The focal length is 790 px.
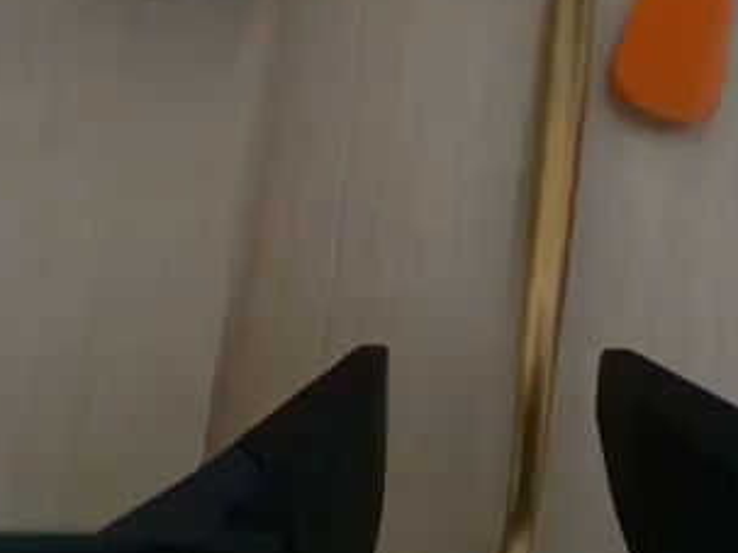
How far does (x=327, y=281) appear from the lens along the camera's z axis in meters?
0.13

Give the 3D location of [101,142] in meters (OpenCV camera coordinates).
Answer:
(-0.043, -0.022, 0.131)

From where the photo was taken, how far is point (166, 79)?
0.13 meters

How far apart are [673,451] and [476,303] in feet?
0.18

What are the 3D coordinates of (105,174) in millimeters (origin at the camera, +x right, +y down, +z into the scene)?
(-42, -17, 131)

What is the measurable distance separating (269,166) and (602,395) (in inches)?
2.57

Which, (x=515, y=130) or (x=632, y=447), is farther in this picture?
(x=515, y=130)

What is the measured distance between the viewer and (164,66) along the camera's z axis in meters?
0.13

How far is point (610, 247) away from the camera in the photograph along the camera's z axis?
13.3cm

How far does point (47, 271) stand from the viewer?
0.423ft

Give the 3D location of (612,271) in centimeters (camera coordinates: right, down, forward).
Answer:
(4.2, -0.1, 13.2)

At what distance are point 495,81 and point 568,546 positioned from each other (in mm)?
79

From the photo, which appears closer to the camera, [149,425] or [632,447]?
[632,447]

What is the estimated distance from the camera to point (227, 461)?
0.239 ft

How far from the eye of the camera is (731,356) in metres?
0.13

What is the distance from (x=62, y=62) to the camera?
13.3 cm

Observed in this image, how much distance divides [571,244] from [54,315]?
8.4 centimetres

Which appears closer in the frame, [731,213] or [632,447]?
[632,447]

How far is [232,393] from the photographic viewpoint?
128 mm
